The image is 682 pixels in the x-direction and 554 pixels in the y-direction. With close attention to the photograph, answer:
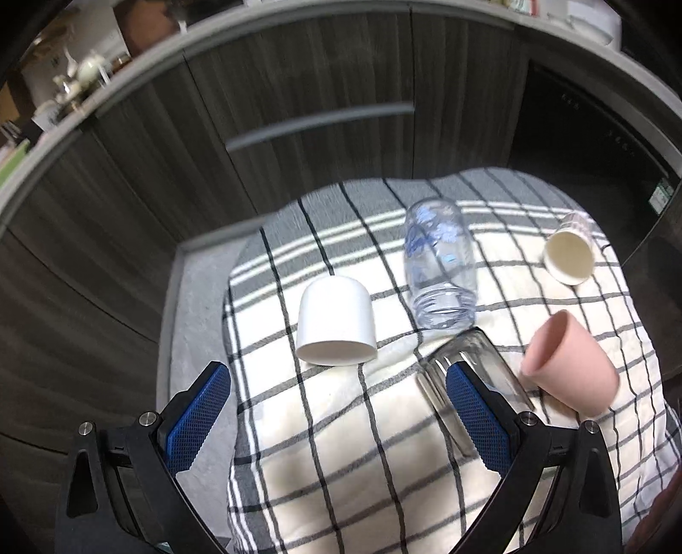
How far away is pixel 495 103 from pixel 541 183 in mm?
556

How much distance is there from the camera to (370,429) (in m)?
0.21

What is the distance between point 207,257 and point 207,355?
0.43 m

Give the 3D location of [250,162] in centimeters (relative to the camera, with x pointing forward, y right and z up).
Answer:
(73.0, -27.8, 40.2)

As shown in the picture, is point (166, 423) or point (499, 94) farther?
point (499, 94)

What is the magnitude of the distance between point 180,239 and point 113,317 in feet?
1.60

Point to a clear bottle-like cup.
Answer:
(439,264)

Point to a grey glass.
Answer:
(492,368)

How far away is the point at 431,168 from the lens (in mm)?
852

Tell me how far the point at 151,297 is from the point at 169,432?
906mm

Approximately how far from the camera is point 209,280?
95.4cm

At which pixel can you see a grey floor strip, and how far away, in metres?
[196, 307], 0.901 metres

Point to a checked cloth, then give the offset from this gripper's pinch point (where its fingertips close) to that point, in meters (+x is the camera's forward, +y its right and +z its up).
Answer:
(341, 448), offset (0.073, 0.003, -0.107)

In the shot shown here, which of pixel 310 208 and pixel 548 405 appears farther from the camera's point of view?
pixel 310 208

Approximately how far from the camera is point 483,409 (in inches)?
2.91

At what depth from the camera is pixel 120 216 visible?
0.60 m

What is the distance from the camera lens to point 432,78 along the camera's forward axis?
0.55 meters

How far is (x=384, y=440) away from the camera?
20.1cm

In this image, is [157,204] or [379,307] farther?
[157,204]

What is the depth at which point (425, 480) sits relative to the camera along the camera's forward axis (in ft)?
0.58

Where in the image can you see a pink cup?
(571, 366)

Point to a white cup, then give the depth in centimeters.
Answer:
(336, 319), 19.6 centimeters

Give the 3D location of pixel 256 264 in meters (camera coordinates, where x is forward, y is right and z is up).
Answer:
(0.321, -0.103, 0.032)
